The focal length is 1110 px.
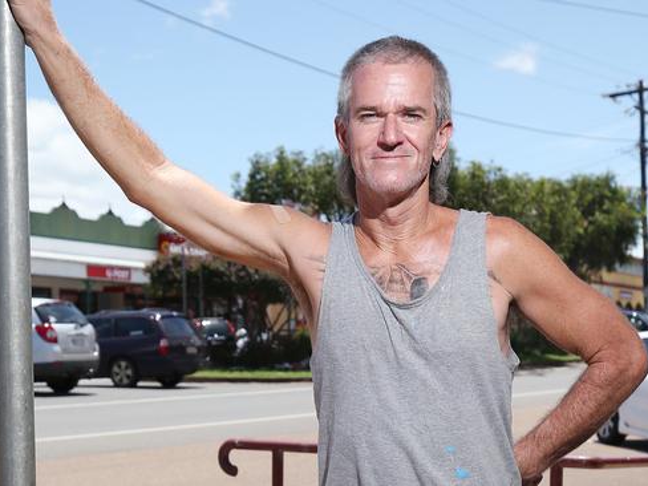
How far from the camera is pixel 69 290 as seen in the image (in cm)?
4239

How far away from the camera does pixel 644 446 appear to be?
550 inches

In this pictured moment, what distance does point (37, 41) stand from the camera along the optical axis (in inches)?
78.5

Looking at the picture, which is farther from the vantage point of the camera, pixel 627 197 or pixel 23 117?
pixel 627 197

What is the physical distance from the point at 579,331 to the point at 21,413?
1.12 metres

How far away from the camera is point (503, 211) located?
34371mm

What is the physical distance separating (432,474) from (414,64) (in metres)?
0.83

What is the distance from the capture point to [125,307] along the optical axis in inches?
1755

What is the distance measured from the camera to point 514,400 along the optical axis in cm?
2009

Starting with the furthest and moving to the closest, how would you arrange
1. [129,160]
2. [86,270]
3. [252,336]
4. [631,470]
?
[86,270]
[252,336]
[631,470]
[129,160]

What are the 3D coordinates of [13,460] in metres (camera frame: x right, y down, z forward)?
(-0.50, 0.35, 1.79)

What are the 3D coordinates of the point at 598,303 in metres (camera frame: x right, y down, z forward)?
(0.56, 0.12, 2.29)

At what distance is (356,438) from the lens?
6.83 feet

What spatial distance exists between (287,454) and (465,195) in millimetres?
22785

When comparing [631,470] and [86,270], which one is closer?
[631,470]

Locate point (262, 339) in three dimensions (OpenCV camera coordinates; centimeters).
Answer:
(-177, 276, 3193)

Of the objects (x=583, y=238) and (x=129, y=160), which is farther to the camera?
(x=583, y=238)

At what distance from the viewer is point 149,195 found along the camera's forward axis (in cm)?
226

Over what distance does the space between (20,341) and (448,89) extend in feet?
3.52

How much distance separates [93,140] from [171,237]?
30909 millimetres

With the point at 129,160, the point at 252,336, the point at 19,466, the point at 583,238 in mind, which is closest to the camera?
the point at 19,466

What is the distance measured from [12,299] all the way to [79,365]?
1825 centimetres

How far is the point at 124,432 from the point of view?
13.8m
